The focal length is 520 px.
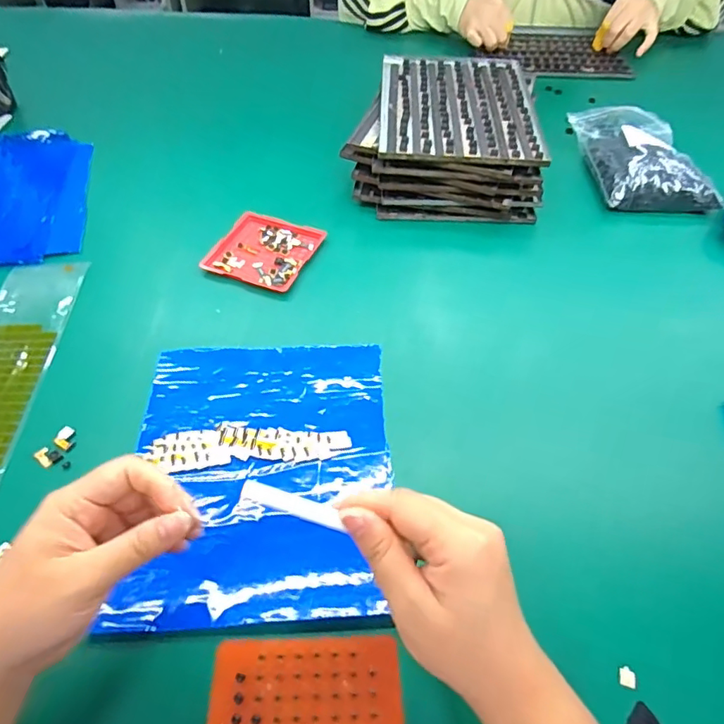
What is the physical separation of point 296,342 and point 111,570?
0.843 feet

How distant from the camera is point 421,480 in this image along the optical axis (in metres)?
0.394

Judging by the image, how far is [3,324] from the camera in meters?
0.481

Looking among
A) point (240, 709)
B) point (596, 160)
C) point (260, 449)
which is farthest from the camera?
point (596, 160)

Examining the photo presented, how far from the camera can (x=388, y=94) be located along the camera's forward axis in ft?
2.064

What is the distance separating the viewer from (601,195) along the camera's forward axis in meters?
0.614

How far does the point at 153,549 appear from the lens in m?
0.259

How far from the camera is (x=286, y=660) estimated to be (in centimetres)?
25.3

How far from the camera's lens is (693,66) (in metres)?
0.833

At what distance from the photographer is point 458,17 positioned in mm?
852

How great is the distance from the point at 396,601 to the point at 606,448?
254 mm

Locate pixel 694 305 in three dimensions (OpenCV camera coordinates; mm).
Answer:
(340, -58, 531)

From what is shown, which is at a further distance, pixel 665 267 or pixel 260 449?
pixel 665 267

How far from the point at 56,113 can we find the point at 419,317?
63.6 centimetres

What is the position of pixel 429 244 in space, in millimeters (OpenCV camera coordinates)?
(76, -131, 577)

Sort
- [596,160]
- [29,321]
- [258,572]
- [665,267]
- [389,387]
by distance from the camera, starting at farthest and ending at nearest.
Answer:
[596,160]
[665,267]
[29,321]
[389,387]
[258,572]

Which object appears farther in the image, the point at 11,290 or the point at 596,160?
the point at 596,160

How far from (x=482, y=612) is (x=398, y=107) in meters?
0.567

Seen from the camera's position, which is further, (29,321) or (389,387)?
(29,321)

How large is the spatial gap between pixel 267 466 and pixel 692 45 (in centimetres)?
105.5

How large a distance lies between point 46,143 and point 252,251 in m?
0.363

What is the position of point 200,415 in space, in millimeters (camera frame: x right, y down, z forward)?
(-131, 44, 419)

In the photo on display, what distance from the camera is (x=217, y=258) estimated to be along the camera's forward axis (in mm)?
541
